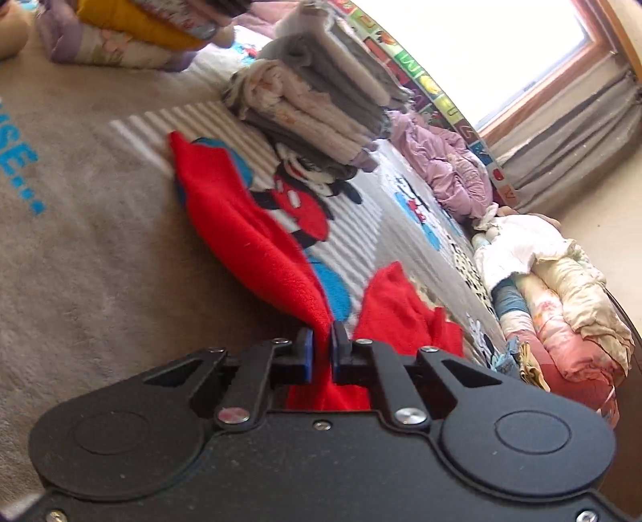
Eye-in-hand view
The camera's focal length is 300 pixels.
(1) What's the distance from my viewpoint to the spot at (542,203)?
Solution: Depth: 155.6 centimeters.
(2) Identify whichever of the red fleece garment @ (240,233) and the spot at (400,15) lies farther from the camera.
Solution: the spot at (400,15)
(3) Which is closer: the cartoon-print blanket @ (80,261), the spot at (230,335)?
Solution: I'd say the cartoon-print blanket @ (80,261).
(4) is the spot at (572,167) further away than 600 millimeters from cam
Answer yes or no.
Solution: Yes
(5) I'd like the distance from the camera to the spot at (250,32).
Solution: Somewhere near 78.5 centimeters.
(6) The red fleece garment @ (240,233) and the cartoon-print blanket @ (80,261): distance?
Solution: Roughly 9.6 centimeters in a straight line.
